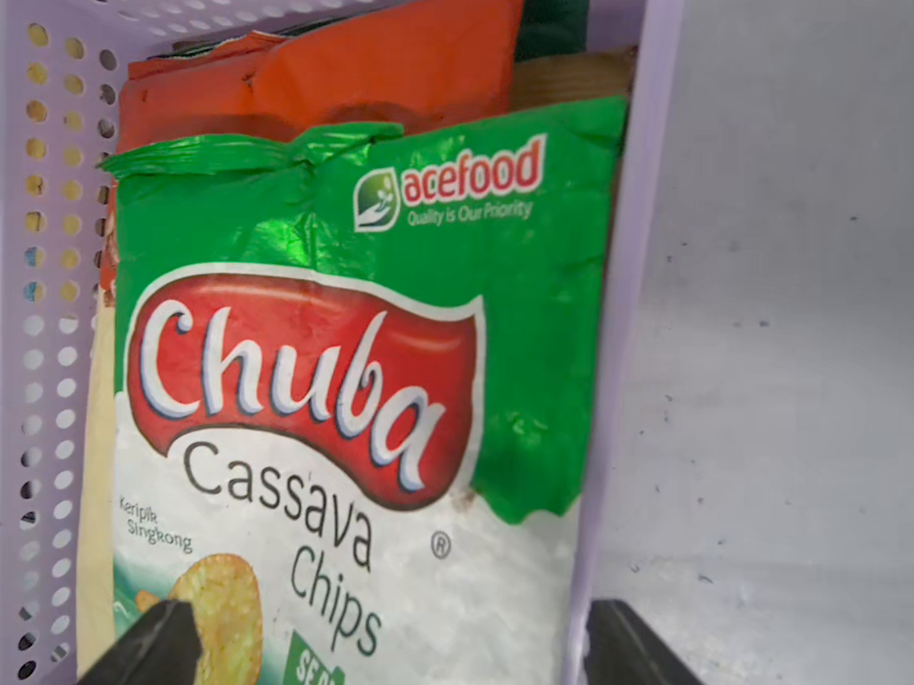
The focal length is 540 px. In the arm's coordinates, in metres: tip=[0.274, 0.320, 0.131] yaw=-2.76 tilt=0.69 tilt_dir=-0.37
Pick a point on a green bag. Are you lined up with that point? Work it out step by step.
Green bag: pixel (359, 304)
Where the gripper would land if lowered vertically: (485, 541)
Gap right in the picture: about -0.039 m
Gap up in the picture: about 0.054 m
Picture right, in the arm's axes = (cos(yaw), sin(yaw)) = (cos(-2.76), sin(-2.76)) = (-0.928, -0.372)
Picture up, in the arm's axes = (-sin(yaw), cos(yaw)) = (0.372, -0.928)
Move = gap right * picture right + gap up * picture up = -0.039 * (-0.928, -0.372) + 0.054 * (0.372, -0.928) = (0.056, -0.036) m
New position = tip + move = (0.274, 0.320) + (0.056, -0.036) = (0.330, 0.284) m
Length of the move = sqrt(0.056^2 + (-0.036)^2) = 0.067 m
Lined up (within 0.02 m)? 0.067 >= 0.02, so no
